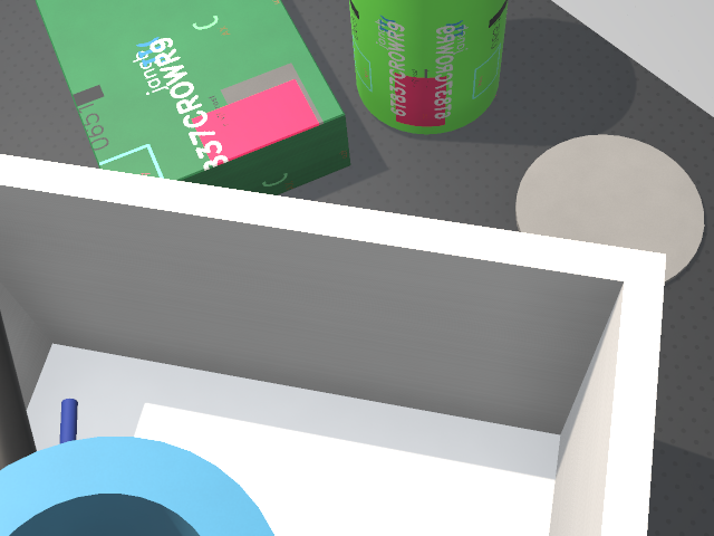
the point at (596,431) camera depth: 0.338 metres.
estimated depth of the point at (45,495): 0.300 metres.
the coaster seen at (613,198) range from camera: 0.536 metres.
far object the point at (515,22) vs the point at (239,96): The point at (515,22).
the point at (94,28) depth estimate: 0.557 metres.
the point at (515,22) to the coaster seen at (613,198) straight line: 0.143 metres.
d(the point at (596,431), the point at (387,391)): 0.151 metres.
